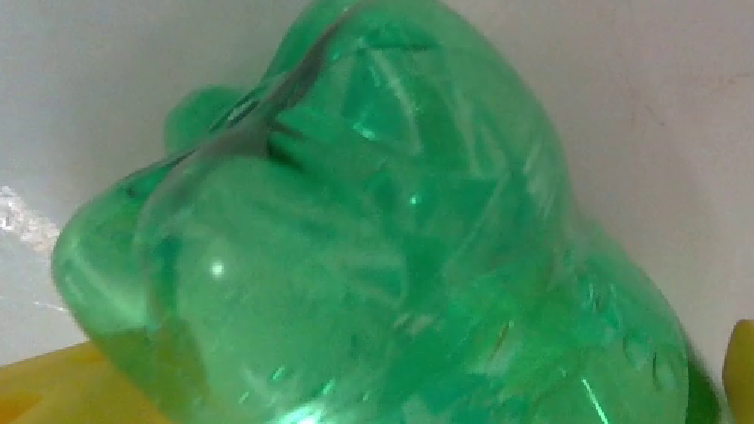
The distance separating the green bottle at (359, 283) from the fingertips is 3 cm.
